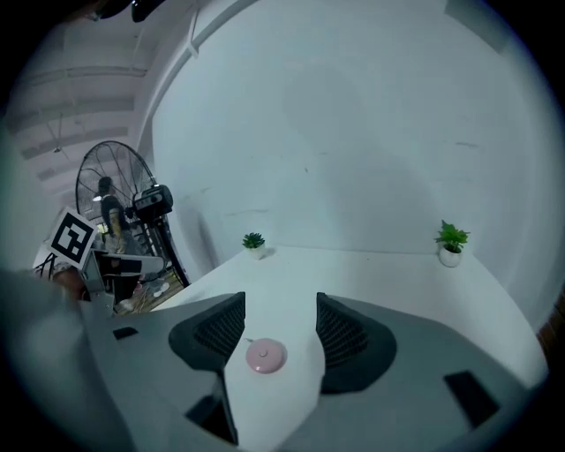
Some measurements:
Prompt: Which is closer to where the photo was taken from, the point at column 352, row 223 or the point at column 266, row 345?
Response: The point at column 266, row 345.

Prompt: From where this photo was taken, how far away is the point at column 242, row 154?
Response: Close to 454 millimetres.

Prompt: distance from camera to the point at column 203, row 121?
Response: That's 493 millimetres.

